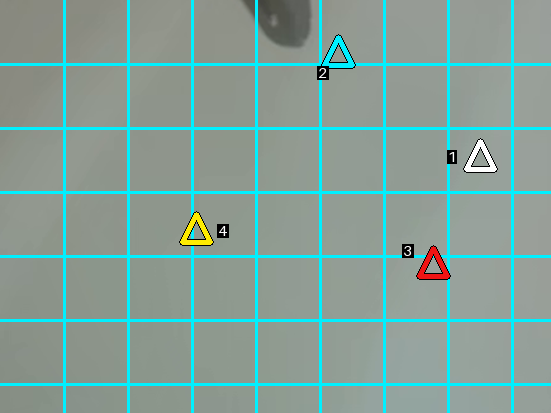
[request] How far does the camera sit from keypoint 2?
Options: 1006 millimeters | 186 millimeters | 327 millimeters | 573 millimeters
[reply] 327 millimeters
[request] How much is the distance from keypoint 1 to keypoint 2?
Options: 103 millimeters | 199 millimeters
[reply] 103 millimeters
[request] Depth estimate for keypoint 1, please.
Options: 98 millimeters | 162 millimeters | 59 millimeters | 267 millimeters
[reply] 267 millimeters
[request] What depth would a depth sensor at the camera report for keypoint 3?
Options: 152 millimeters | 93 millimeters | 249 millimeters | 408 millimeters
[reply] 249 millimeters
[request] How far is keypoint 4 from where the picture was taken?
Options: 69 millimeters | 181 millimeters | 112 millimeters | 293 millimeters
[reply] 293 millimeters
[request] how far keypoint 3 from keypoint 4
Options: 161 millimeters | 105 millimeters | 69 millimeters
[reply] 105 millimeters
